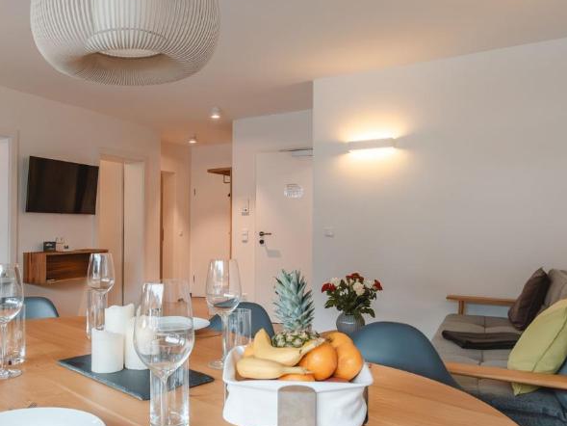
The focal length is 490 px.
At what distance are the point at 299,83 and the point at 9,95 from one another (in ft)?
9.17

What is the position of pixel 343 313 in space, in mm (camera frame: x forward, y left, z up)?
(3701, -424, -750)

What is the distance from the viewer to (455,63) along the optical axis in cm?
432

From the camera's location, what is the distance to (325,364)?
34.5 inches

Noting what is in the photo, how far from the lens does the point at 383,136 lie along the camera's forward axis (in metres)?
4.54

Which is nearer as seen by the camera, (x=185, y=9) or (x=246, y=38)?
(x=185, y=9)

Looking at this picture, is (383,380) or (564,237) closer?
(383,380)

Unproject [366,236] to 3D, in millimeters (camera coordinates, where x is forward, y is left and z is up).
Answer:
(4586, -719, -224)

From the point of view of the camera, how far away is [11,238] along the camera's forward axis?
4.47m

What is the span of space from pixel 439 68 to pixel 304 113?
183 cm

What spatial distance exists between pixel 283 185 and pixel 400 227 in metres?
1.89

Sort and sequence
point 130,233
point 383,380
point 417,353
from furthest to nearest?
point 130,233 → point 417,353 → point 383,380

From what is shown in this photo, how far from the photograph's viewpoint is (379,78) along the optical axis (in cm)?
458

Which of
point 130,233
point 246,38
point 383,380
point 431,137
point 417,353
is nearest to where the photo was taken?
point 383,380

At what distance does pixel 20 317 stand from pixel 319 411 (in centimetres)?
90

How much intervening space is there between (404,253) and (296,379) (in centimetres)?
370

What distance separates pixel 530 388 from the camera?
221cm

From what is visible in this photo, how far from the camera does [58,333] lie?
5.15 ft

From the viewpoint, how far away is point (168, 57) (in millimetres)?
1469

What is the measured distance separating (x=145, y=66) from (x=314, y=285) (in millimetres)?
3588

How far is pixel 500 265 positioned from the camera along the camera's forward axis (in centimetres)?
411

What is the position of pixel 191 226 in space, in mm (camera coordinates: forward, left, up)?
(7744, 1493, -229)

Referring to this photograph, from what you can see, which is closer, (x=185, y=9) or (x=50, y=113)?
(x=185, y=9)
